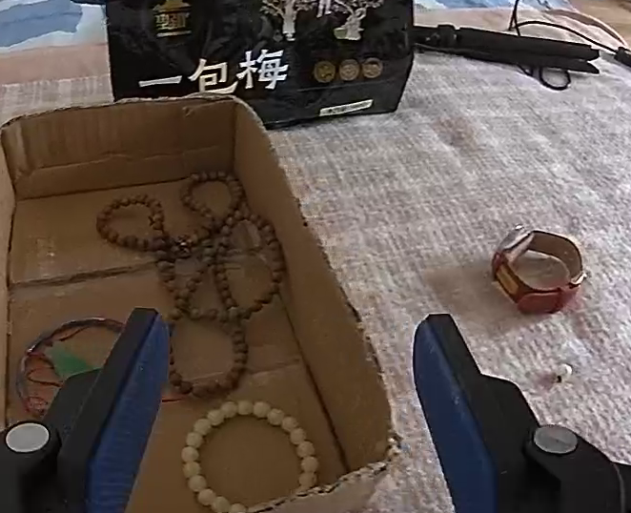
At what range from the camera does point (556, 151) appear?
46.8 centimetres

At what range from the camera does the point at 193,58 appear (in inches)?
15.28

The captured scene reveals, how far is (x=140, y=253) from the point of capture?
0.34 metres

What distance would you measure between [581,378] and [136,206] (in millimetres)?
292

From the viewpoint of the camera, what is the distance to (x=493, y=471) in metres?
0.08

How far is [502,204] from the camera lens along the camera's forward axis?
408 millimetres

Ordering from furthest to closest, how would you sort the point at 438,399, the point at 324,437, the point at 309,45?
1. the point at 309,45
2. the point at 324,437
3. the point at 438,399

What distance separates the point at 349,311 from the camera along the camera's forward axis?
250 millimetres

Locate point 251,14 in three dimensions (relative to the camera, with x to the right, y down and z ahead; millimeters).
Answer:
(-45, -172, 394)

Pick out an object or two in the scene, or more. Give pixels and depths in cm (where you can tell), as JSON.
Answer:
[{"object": "cardboard box", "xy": [71, 222], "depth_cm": 34.9}, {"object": "cream bead bracelet", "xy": [252, 457]}, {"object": "long brown bead string", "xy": [209, 280]}]

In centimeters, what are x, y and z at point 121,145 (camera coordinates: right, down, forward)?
(-12.6, -7.0, 36.3)

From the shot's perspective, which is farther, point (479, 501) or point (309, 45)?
point (309, 45)

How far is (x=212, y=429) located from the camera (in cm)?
26.2

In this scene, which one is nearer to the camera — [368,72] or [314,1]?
[314,1]

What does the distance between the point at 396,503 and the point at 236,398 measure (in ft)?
0.30

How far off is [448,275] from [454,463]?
273mm

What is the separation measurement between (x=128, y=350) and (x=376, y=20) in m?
0.39

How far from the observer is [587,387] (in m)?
0.30
